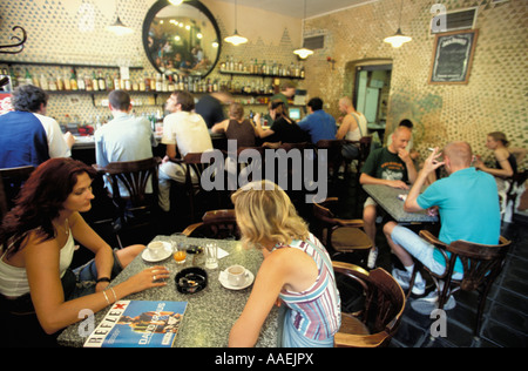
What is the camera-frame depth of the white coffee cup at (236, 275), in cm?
130.4
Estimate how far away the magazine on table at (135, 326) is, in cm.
106.4
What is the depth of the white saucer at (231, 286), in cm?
130.1
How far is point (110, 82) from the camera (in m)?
5.234
